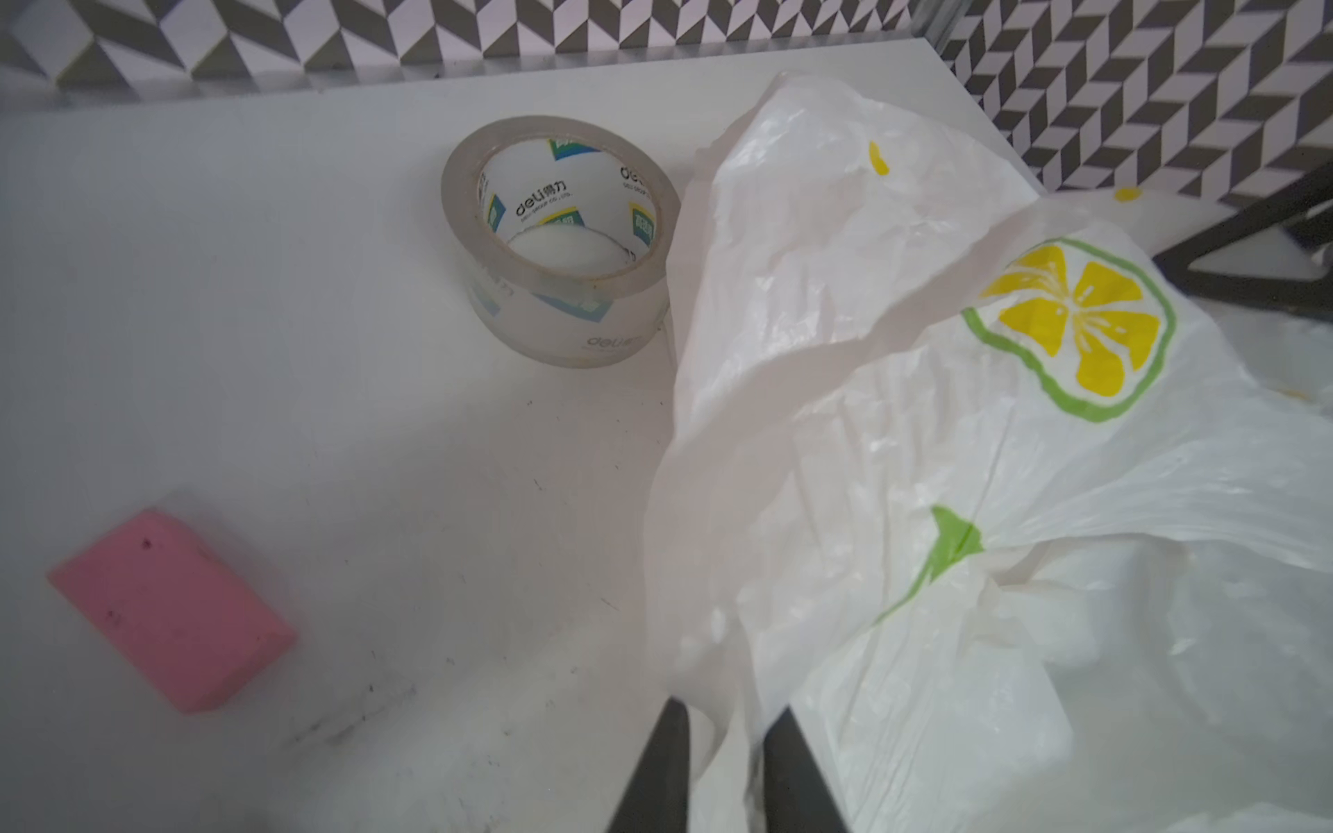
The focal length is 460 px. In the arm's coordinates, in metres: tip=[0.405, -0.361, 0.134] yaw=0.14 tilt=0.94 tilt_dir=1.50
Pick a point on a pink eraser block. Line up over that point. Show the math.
Pink eraser block: at (164, 600)
Going straight down, the gripper lands at: (710, 721)
Gap right in the image ≈ -0.155 m
Gap up in the image ≈ 0.032 m
Image right, in the arm's axes = (cos(yaw), sin(yaw)) = (cos(0.14), sin(0.14)) = (0.990, 0.140)
Image up, in the arm's axes = (-sin(yaw), cos(yaw)) = (-0.140, 0.990)
Move = gap right × image right + gap up × image up = -0.155 × (0.990, 0.140) + 0.032 × (-0.140, 0.990) = (-0.158, 0.010) m
New position = tip + move = (0.405, -0.361) + (-0.158, 0.010) = (0.247, -0.351) m
Distance to move = √((-0.158)² + 0.010²) = 0.158 m
Lined up before the move (within 0.02 m)? 0.158 ≥ 0.02, so no
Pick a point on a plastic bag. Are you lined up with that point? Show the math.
Plastic bag: at (988, 525)
Going straight down, the gripper lands at: (710, 721)
Gap right in the image ≈ 0.067 m
Gap up in the image ≈ 0.039 m
Image right, in the arm's axes = (cos(yaw), sin(yaw)) = (cos(0.14), sin(0.14)) = (0.990, 0.140)
Image up, in the arm's axes = (-sin(yaw), cos(yaw)) = (-0.140, 0.990)
Move = gap right × image right + gap up × image up = 0.067 × (0.990, 0.140) + 0.039 × (-0.140, 0.990) = (0.061, 0.048) m
New position = tip + move = (0.405, -0.361) + (0.061, 0.048) = (0.466, -0.313) m
Distance to move = √(0.061² + 0.048²) = 0.078 m
Lined up (within 0.02 m)? 0.078 ≥ 0.02, so no
